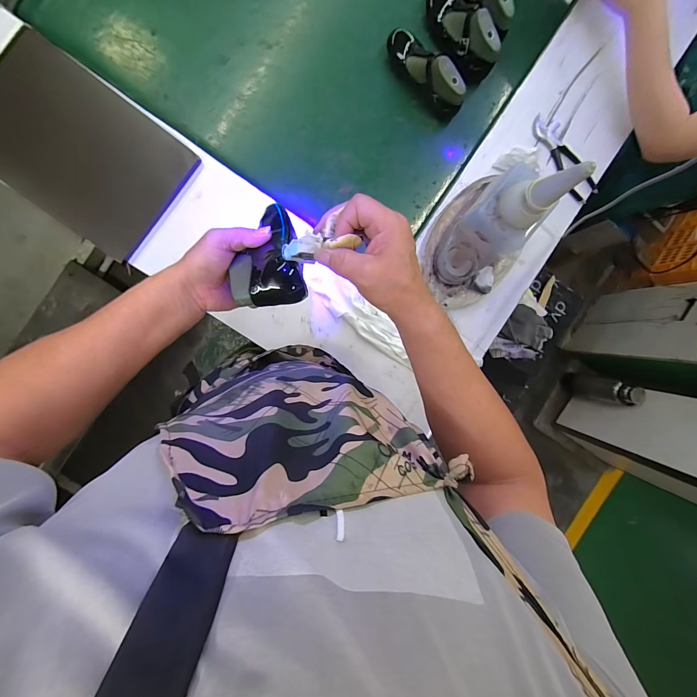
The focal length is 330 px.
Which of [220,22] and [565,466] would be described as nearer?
[220,22]

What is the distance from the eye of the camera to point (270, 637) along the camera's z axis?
0.427 feet

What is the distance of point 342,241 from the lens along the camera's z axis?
0.306 meters

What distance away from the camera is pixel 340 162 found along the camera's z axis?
0.677 m

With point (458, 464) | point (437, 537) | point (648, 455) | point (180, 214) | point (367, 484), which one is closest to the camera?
point (437, 537)

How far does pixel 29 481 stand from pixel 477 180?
75.9 cm

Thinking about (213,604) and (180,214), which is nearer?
(213,604)

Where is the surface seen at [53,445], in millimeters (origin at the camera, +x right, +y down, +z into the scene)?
(-279, 92, 308)

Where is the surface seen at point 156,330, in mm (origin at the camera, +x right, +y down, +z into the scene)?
(-209, -19, 353)

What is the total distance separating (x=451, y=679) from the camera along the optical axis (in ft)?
0.456

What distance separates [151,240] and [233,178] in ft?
0.617

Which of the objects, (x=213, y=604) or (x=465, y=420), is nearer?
(x=213, y=604)

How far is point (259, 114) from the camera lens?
652mm

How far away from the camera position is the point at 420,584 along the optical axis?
0.168 metres

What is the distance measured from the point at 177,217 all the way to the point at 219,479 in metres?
0.576

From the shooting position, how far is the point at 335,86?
0.668 metres

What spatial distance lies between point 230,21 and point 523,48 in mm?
609

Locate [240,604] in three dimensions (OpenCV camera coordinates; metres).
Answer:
(-0.046, 0.109, 0.139)

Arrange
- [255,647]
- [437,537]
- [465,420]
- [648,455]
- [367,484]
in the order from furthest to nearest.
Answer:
[648,455] > [465,420] > [367,484] > [437,537] > [255,647]

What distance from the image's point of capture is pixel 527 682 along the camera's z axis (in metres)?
0.154

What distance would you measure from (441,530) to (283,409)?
14.7cm

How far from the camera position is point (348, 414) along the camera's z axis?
0.892ft

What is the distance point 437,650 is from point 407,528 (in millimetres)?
59
